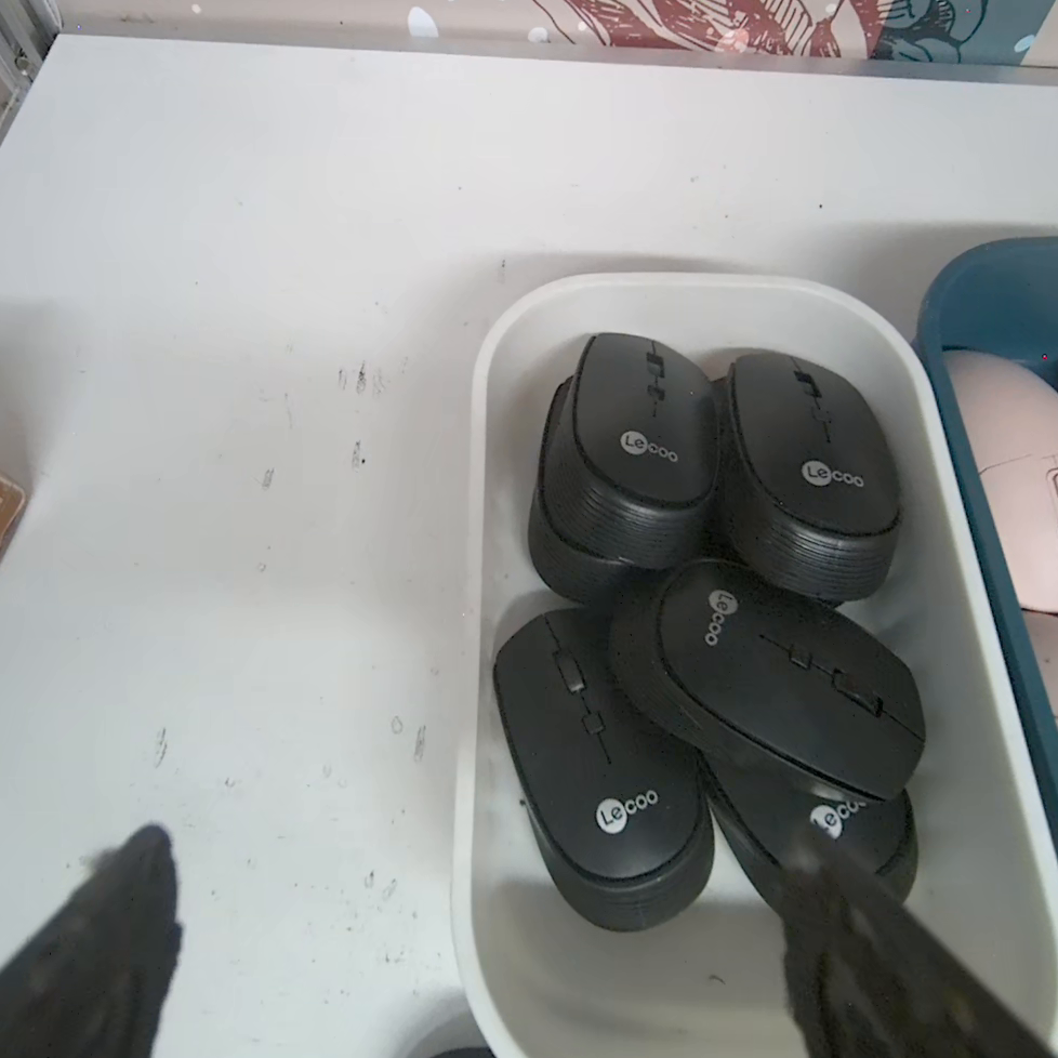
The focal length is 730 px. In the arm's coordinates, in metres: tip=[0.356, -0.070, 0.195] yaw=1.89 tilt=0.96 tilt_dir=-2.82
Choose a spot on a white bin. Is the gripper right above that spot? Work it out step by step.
White bin: pixel (617, 1019)
Spot straight below the gripper: (475, 861)
Offset right in the picture ≈ 0.044 m
Offset up in the picture ≈ -0.042 m
Picture right, in the arm's axes = (cos(yaw), sin(yaw)) = (cos(1.89), sin(1.89)) = (-0.314, 0.949)
Picture up, in the arm's axes = (-sin(yaw), cos(yaw)) = (-0.949, -0.314)
Move = offset right · picture right + offset up · picture up = 0.044 · (-0.314, 0.949) + (-0.042) · (-0.949, -0.314) = (0.026, 0.055) m
New position = tip + move = (0.356, -0.070) + (0.026, 0.055) = (0.382, -0.015) m
Distance to move = √(0.026² + 0.055²) = 0.061 m
Lined up (within 0.02 m)? 0.061 ≥ 0.02, so no
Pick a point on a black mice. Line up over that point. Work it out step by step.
Black mice: pixel (609, 780)
Spot straight below the gripper: (475, 861)
Offset right in the picture ≈ 0.044 m
Offset up in the picture ≈ 0.021 m
Picture right, in the arm's axes = (cos(yaw), sin(yaw)) = (cos(1.89), sin(1.89)) = (-0.314, 0.949)
Picture up, in the arm's axes = (-sin(yaw), cos(yaw)) = (-0.949, -0.314)
Move = offset right · picture right + offset up · picture up = 0.044 · (-0.314, 0.949) + 0.021 · (-0.949, -0.314) = (-0.034, 0.035) m
New position = tip + move = (0.356, -0.070) + (-0.034, 0.035) = (0.322, -0.035) m
Distance to move = √((-0.034)² + 0.035²) = 0.049 m
Already lined up (within 0.02 m)? 0.049 ≥ 0.02, so no
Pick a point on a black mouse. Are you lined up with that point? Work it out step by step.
Black mouse: pixel (811, 488)
Spot straight below the gripper: (475, 861)
Offset right in the picture ≈ 0.111 m
Offset up in the picture ≈ 0.100 m
Picture right, in the arm's axes = (cos(yaw), sin(yaw)) = (cos(1.89), sin(1.89)) = (-0.314, 0.949)
Picture up, in the arm's axes = (-sin(yaw), cos(yaw)) = (-0.949, -0.314)
Move = offset right · picture right + offset up · picture up = 0.111 · (-0.314, 0.949) + 0.100 · (-0.949, -0.314) = (-0.130, 0.074) m
New position = tip + move = (0.356, -0.070) + (-0.130, 0.074) = (0.226, 0.004) m
Distance to move = √((-0.130)² + 0.074²) = 0.150 m
Lined up (within 0.02 m)? 0.150 ≥ 0.02, so no
